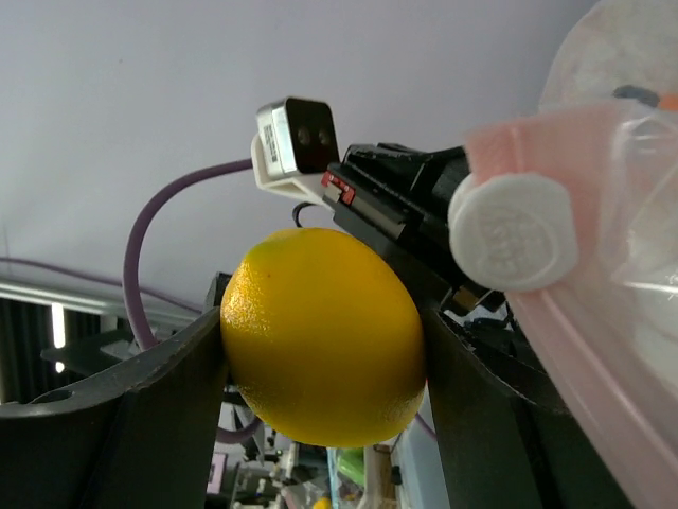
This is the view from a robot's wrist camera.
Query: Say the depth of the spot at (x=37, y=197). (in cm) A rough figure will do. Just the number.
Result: 70
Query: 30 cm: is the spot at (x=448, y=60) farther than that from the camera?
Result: yep
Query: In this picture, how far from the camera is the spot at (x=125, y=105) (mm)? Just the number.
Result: 633
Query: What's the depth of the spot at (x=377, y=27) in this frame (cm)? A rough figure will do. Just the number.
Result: 59
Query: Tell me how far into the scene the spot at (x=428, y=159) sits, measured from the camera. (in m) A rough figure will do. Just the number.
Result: 0.18
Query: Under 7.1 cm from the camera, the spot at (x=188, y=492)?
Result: nope
